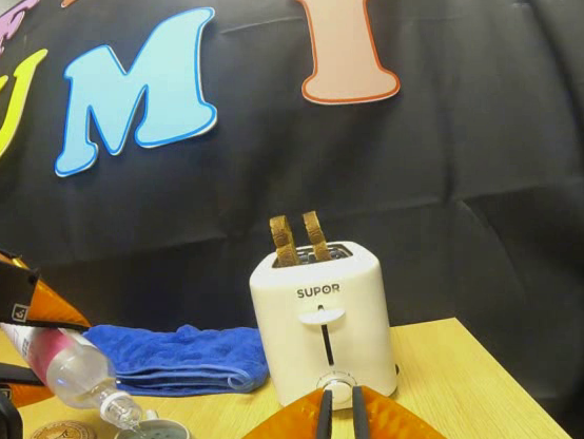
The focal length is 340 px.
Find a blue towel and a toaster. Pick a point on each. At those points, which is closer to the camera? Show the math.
Blue towel: pixel (189, 362), depth ≈ 37.8 cm
Toaster: pixel (319, 304), depth ≈ 28.0 cm
Comparison: 28.0 < 37.8
Answer: toaster
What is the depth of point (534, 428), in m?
0.205
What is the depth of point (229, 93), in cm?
47.4
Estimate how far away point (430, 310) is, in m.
0.535
